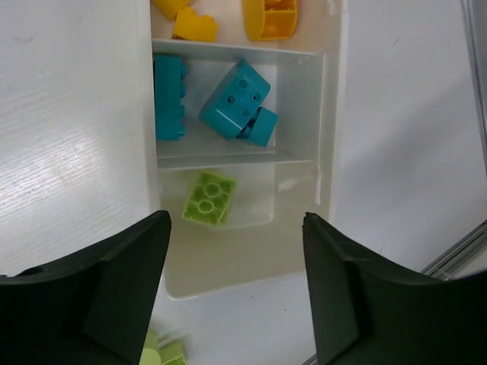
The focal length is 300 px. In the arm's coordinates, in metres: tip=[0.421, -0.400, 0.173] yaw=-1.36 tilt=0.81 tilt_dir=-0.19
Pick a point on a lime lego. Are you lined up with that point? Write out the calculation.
Lime lego: pixel (209, 198)
Where the gripper would land if lowered straight down: (179, 181)
Error right in the picture ≈ 0.023 m
Error up in the picture ≈ -0.014 m
Picture right, in the arm's axes = (cos(yaw), sin(yaw)) = (cos(-1.36), sin(-1.36)) = (0.209, -0.978)
Picture up, in the arm's axes = (-sin(yaw), cos(yaw)) = (0.978, 0.209)
Move = error right × picture right + error up × picture up = 0.023 × (0.209, -0.978) + (-0.014) × (0.978, 0.209) = (-0.009, -0.025) m
Goal = tip + move = (0.421, -0.400) + (-0.009, -0.025) = (0.412, -0.425) m
Distance to move = √((-0.009)² + (-0.025)²) = 0.027 m
Lined up (within 0.02 m)? 0.027 ≥ 0.02, so no
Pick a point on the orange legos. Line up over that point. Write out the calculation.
Orange legos: pixel (195, 26)
Where the gripper would land if lowered straight down: (179, 181)
Error right in the picture ≈ 0.006 m
Error up in the picture ≈ 0.124 m
Picture right, in the arm's axes = (cos(yaw), sin(yaw)) = (cos(-1.36), sin(-1.36)) = (0.209, -0.978)
Picture up, in the arm's axes = (-sin(yaw), cos(yaw)) = (0.978, 0.209)
Move = error right × picture right + error up × picture up = 0.006 × (0.209, -0.978) + 0.124 × (0.978, 0.209) = (0.123, 0.020) m
Goal = tip + move = (0.421, -0.400) + (0.123, 0.020) = (0.544, -0.380) m
Distance to move = √(0.123² + 0.020²) = 0.125 m
Lined up to begin with (within 0.02 m)? 0.125 ≥ 0.02, so no
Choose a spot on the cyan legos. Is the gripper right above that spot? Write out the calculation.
Cyan legos: pixel (236, 99)
Where the gripper would land if lowered straight down: (179, 181)
Error right in the picture ≈ 0.037 m
Error up in the picture ≈ 0.071 m
Picture right, in the arm's axes = (cos(yaw), sin(yaw)) = (cos(-1.36), sin(-1.36)) = (0.209, -0.978)
Picture up, in the arm's axes = (-sin(yaw), cos(yaw)) = (0.978, 0.209)
Move = error right × picture right + error up × picture up = 0.037 × (0.209, -0.978) + 0.071 × (0.978, 0.209) = (0.077, -0.021) m
Goal = tip + move = (0.421, -0.400) + (0.077, -0.021) = (0.498, -0.421) m
Distance to move = √(0.077² + (-0.021)²) = 0.080 m
Lined up (within 0.02 m)? 0.080 ≥ 0.02, so no
